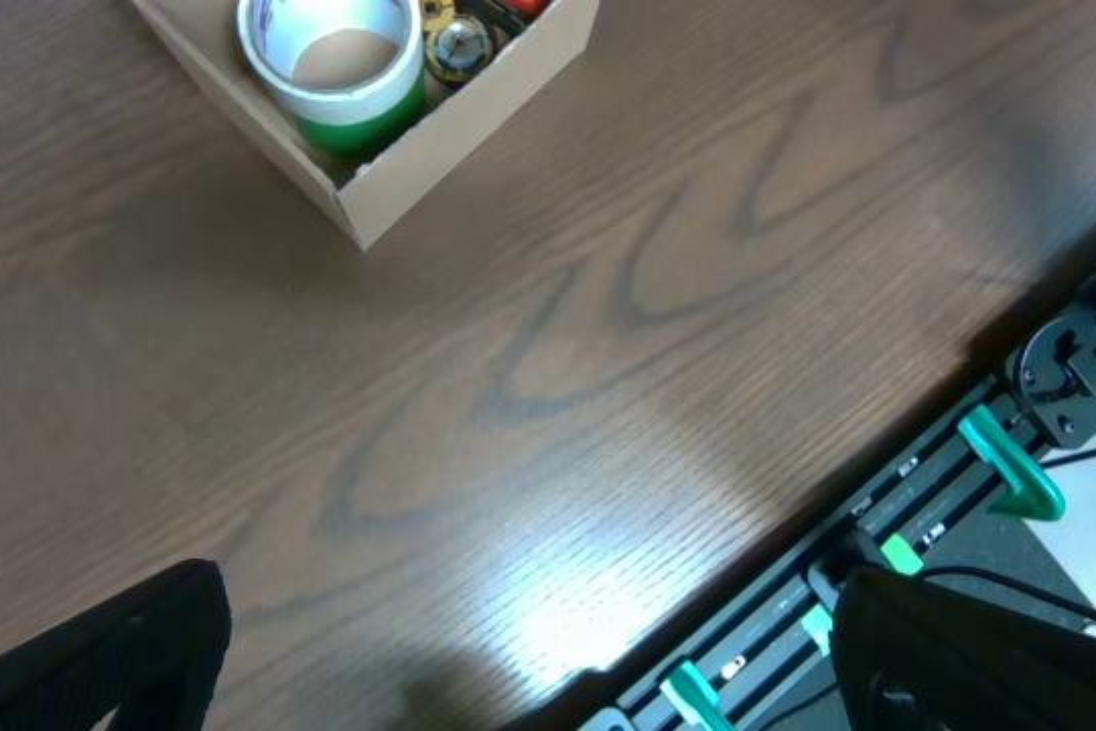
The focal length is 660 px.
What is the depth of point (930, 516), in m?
0.38
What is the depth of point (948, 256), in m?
0.42
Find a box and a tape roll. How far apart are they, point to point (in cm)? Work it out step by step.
Box: at (366, 193), depth ≈ 32.1 cm
Tape roll: at (352, 112), depth ≈ 33.2 cm
Offset in the image plane ≈ 4.5 cm
Depth offset = 33.2 - 32.1 = 1.1 cm
Straight-line distance = √(offset in the image plane² + depth offset²) = √(4.5² + 1.1²) = 4.6 cm
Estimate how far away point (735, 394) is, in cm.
40.1
